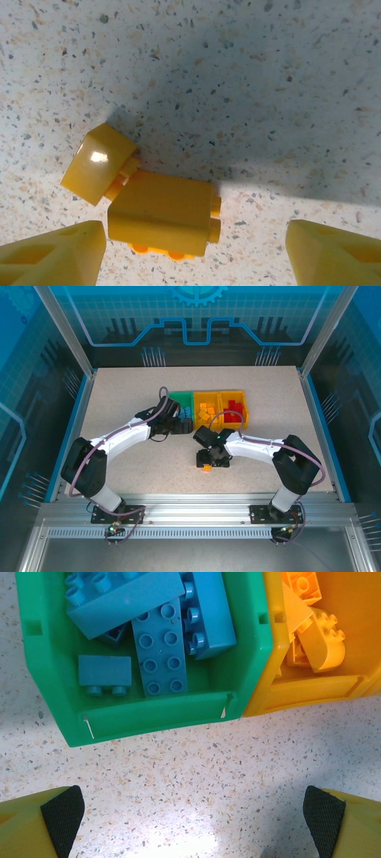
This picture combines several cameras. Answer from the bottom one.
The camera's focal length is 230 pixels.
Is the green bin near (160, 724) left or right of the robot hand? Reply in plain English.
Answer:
Easy: left.
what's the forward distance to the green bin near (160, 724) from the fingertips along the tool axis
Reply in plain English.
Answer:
Roughly 6.7 centimetres ahead of the tips.
